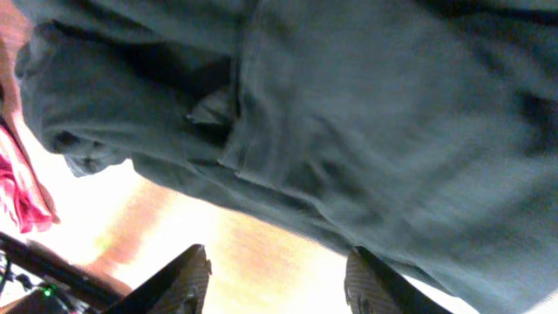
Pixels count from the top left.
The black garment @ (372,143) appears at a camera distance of 15.9 cm.
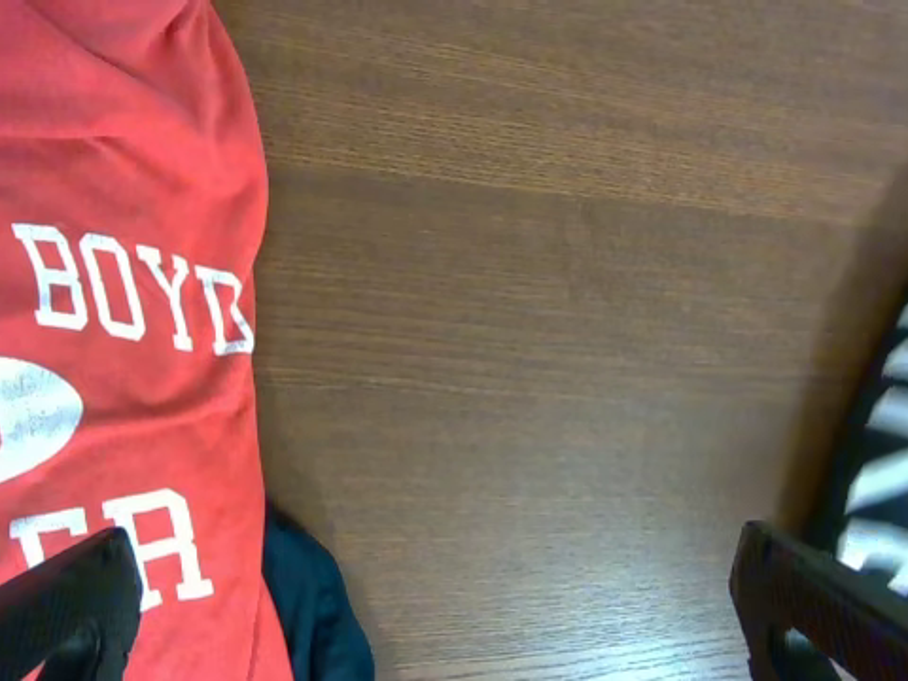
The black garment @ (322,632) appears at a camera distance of 28.8 cm.
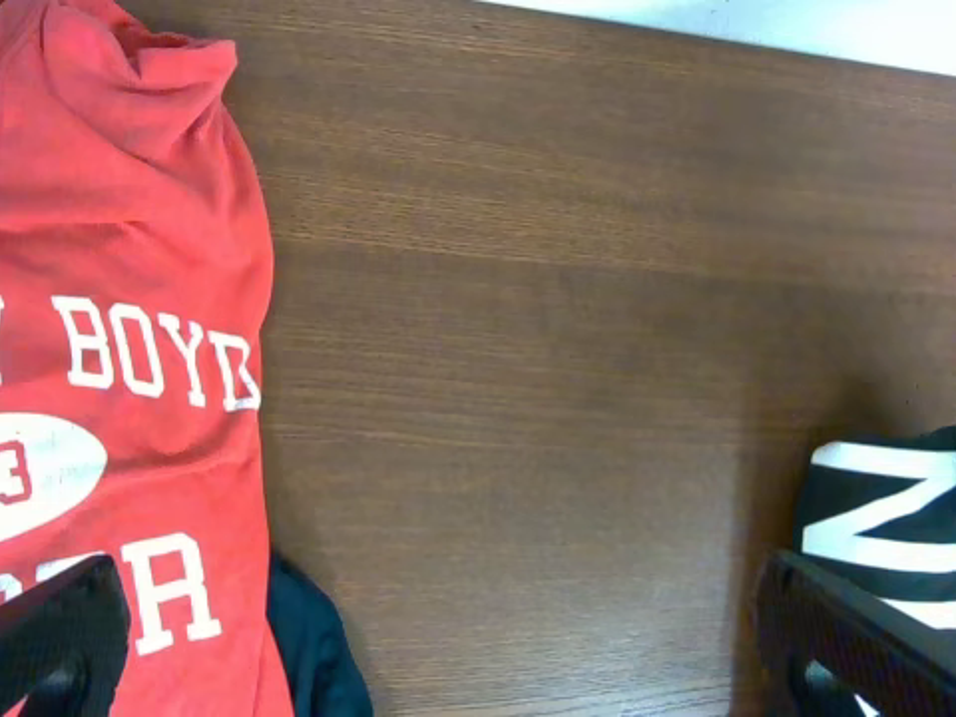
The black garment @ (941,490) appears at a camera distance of 33.4 cm.
